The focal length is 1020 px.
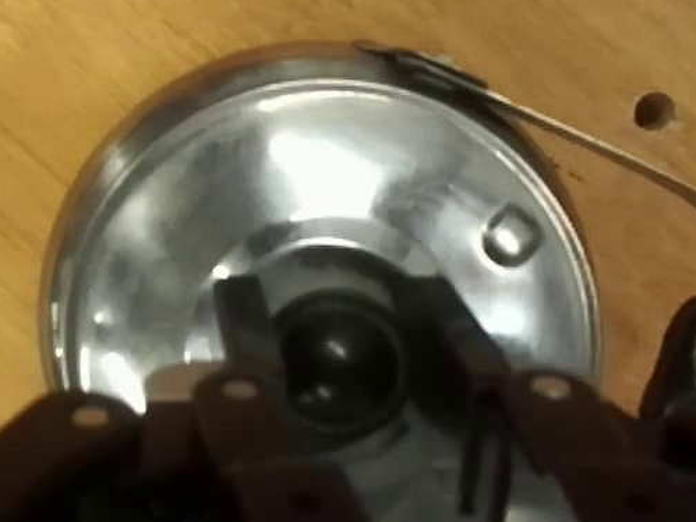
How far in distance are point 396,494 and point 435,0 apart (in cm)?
12.9

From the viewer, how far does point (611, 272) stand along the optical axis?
27.2 cm

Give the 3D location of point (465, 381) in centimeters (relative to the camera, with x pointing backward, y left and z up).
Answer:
(-14.8, -1.6, -1.7)

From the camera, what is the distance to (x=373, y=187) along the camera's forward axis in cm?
19.0

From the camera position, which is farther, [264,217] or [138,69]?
[138,69]

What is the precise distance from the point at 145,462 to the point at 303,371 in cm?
6.0

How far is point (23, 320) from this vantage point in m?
0.255

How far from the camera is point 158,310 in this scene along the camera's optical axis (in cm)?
19.0

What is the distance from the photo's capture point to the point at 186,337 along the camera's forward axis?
0.626 ft

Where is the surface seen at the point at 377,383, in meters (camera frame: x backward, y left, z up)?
(-0.177, -0.004, -0.021)

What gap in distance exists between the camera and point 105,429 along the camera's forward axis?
11.5 cm

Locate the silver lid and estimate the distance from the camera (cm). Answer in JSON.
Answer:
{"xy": [322, 163], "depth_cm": 18.9}

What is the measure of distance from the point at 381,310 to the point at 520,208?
3.5 centimetres

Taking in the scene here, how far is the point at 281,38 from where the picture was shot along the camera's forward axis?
0.253m

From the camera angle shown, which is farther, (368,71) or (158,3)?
(158,3)

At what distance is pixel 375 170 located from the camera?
19.0 centimetres

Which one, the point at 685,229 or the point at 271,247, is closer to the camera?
the point at 271,247

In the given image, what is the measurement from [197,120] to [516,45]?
10.3 cm
